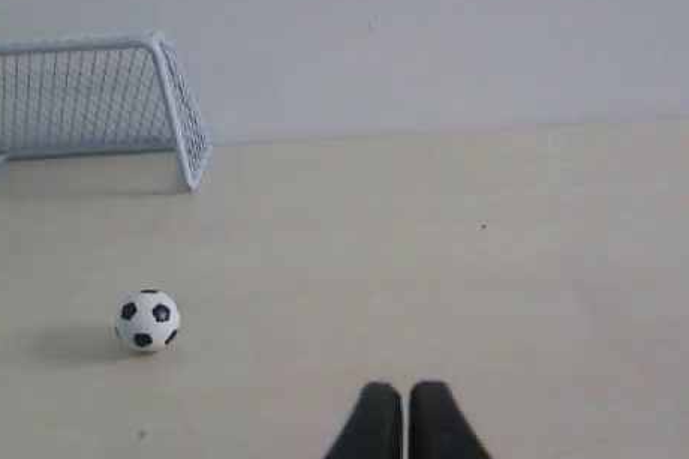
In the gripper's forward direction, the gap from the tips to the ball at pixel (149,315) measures 28.0 centimetres.
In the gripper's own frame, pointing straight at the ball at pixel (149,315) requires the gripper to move down.
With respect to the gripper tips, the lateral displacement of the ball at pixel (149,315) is 14.6 centimetres to the left.
